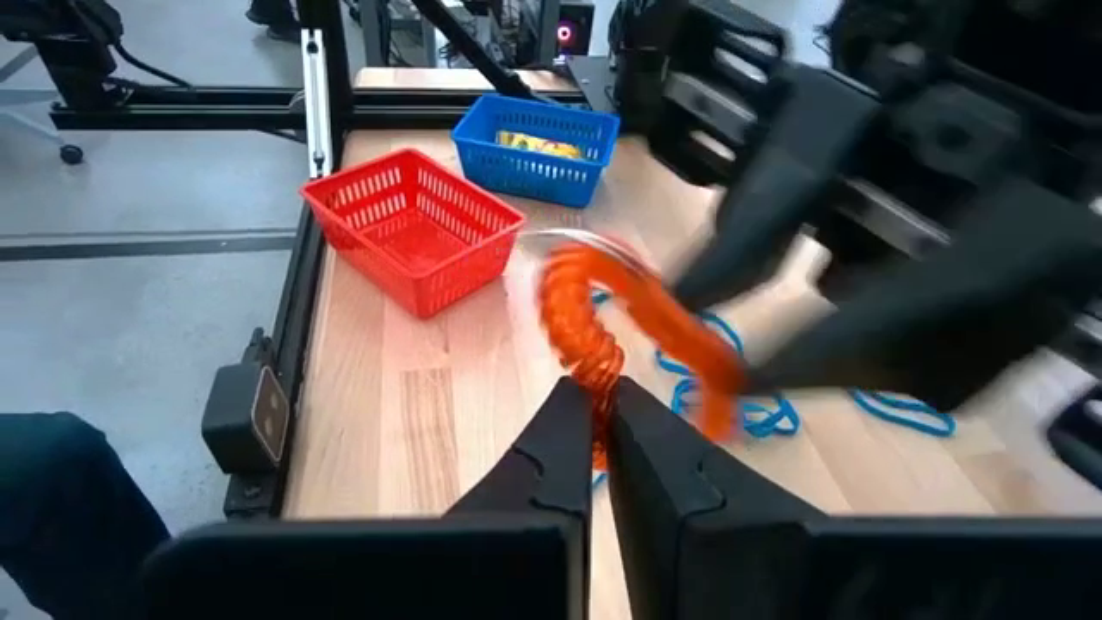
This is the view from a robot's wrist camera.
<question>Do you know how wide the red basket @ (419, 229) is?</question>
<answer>Roughly 15.3 centimetres.</answer>
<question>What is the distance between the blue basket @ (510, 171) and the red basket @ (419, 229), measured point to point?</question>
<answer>Roughly 10.6 centimetres.</answer>
